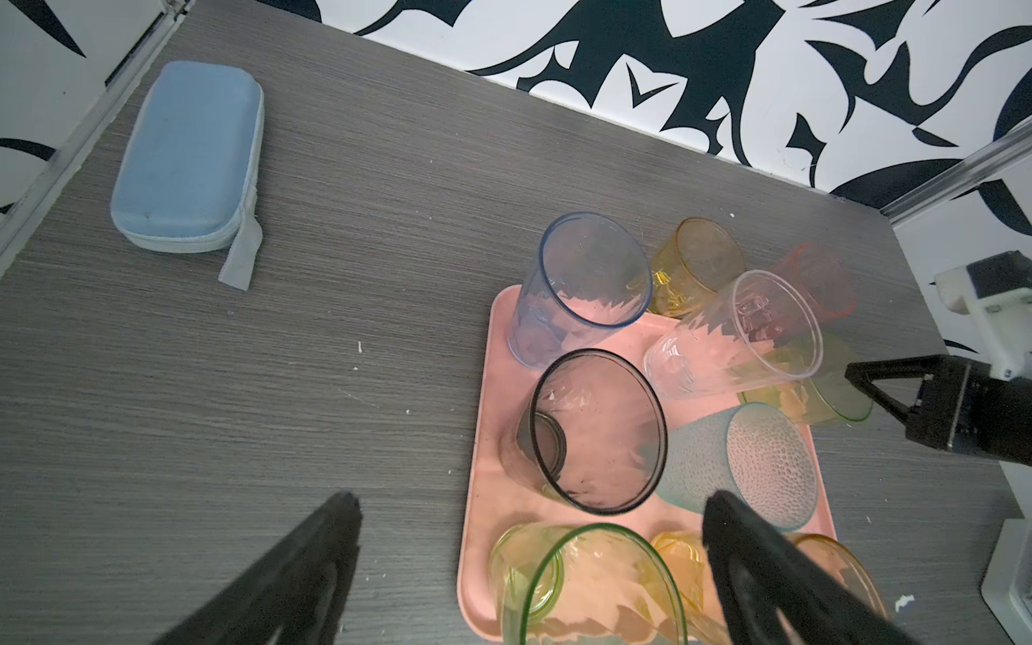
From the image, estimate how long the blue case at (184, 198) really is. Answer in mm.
It's about 172 mm long.

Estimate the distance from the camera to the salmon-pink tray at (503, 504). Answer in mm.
It's about 298 mm away.

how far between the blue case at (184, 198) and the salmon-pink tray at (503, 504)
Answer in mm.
Straight line: 338 mm.

